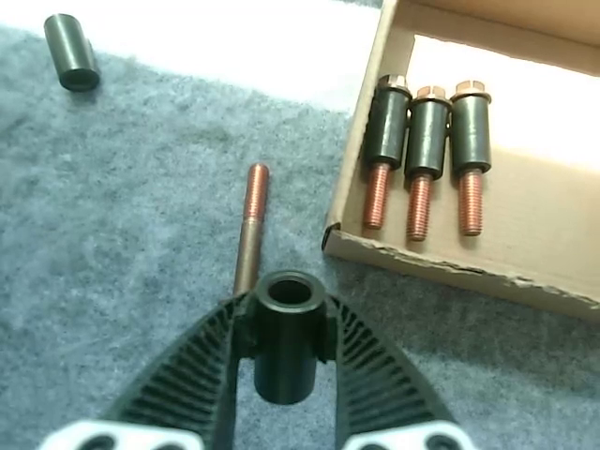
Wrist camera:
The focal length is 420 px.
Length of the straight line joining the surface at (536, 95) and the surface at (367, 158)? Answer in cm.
10.4
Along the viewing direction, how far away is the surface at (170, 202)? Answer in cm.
20.0
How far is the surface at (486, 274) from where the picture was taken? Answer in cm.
15.2
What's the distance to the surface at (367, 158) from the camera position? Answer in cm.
20.0
